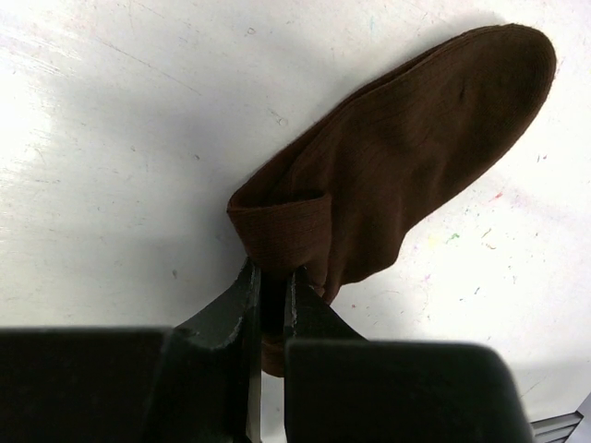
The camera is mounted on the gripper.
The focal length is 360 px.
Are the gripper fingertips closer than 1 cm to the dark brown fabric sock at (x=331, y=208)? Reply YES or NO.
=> NO
